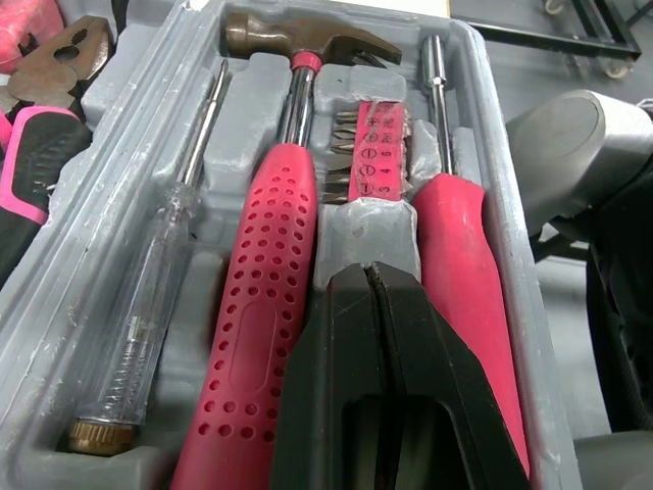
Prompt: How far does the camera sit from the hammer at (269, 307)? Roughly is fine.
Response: 10 cm

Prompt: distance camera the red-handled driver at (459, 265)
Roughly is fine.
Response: 11 cm

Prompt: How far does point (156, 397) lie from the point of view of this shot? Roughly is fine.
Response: 9 cm

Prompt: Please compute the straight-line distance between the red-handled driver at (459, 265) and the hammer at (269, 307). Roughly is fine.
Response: 5 cm

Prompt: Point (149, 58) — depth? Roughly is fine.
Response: 14 cm

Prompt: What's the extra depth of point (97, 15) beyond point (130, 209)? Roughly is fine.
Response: 5 cm

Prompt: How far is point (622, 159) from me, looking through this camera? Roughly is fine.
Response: 24 cm

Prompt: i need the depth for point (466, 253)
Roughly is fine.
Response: 11 cm

